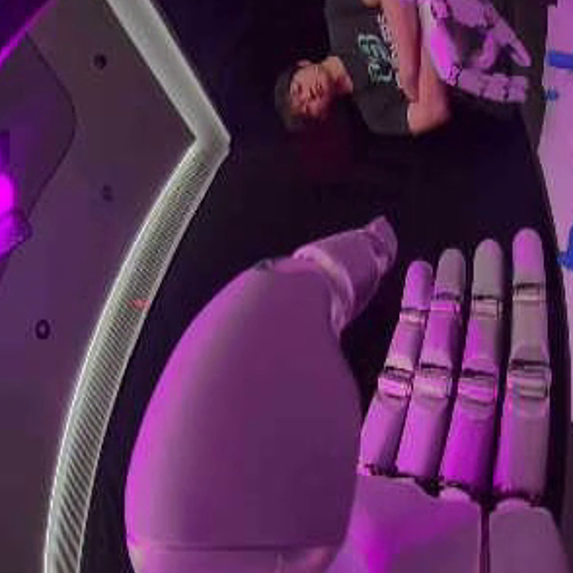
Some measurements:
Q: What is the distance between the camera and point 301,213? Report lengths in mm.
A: ~1142 millimeters
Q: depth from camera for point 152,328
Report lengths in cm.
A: ~147.5 centimeters
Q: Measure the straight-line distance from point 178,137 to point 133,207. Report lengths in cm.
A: ~46.6 centimeters
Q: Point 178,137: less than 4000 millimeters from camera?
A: Yes
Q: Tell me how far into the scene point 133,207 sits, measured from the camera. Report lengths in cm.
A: ~149.9 centimeters
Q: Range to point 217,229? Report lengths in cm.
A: ~146.6 centimeters
